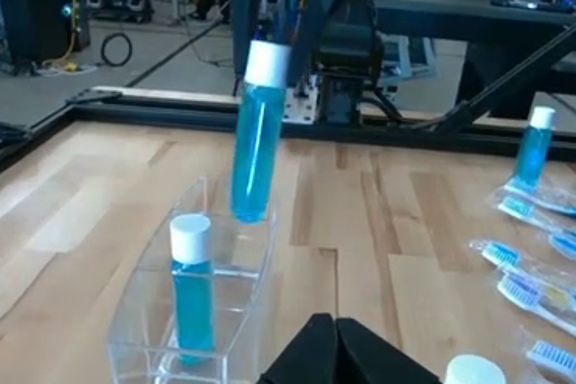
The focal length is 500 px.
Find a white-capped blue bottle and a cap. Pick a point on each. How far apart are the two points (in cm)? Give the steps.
White-capped blue bottle: at (264, 81), depth: about 24.3 cm
Cap: at (475, 377), depth: about 20.3 cm
Gap in the image plane: about 15.9 cm
Depth gap = 24.3 - 20.3 = 4.0 cm
Distance = sqrt(gap in the image plane^2 + depth gap^2) = sqrt(15.9^2 + 4.0^2) = 16.4 cm
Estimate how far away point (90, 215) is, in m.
0.481
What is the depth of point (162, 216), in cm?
49.0
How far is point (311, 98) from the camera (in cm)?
70.7
